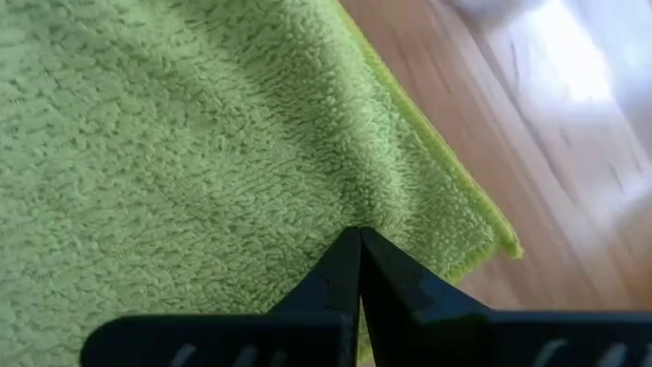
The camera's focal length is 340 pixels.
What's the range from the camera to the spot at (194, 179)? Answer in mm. 95 millimetres.
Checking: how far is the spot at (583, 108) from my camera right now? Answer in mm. 133 millimetres.
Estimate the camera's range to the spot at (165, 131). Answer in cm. 9.3 centimetres.
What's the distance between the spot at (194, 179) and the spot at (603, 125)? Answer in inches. 6.1 inches.
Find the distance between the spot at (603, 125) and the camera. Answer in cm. 13.6 centimetres.
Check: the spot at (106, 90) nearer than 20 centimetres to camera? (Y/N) Y.
